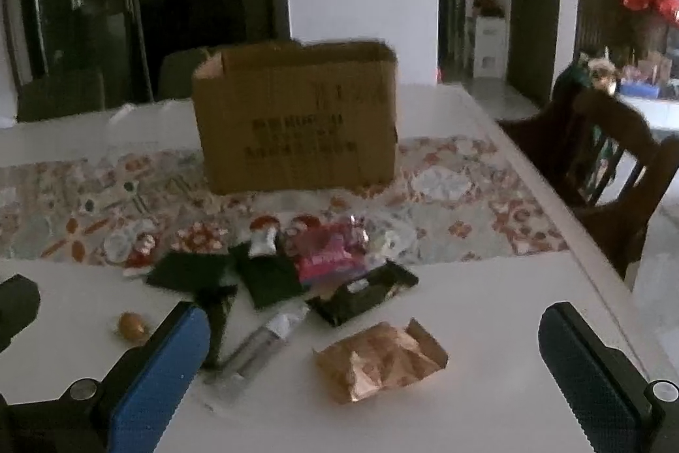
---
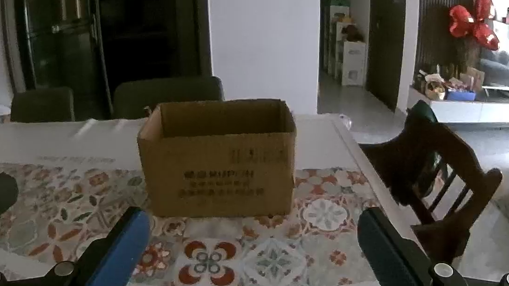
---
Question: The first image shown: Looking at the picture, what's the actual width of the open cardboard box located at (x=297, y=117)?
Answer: 22.9 cm

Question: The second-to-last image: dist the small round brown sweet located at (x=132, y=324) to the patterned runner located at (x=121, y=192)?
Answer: 28.6 cm

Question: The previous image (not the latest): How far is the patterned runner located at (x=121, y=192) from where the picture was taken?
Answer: 48.7 cm

